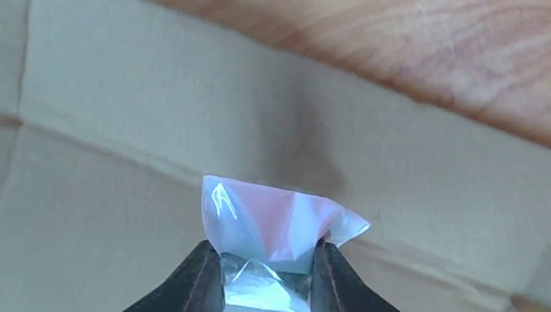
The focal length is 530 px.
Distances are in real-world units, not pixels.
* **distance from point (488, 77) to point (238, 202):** 9.1 cm
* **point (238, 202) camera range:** 14.6 cm
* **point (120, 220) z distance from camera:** 18.0 cm
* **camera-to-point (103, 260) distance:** 17.5 cm
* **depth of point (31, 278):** 17.0 cm
